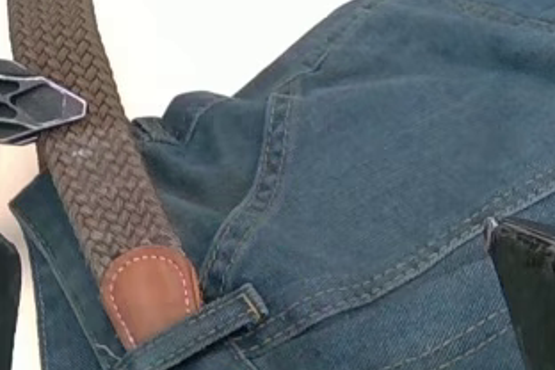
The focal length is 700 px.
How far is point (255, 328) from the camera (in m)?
0.223
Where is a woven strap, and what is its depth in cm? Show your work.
Position in the image: (128, 239)
Opposite edges: (44, 162), (130, 133)
Span in pixels = sqrt((130 - 44)^2 + (162 - 133)^2) = 91 px
Physical span: about 3.3 cm
Distance = focal length * physical span / span in pixels = 700 * 3.3 / 91 = 25.4 cm
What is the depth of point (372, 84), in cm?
29.8
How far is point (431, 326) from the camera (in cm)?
20.9
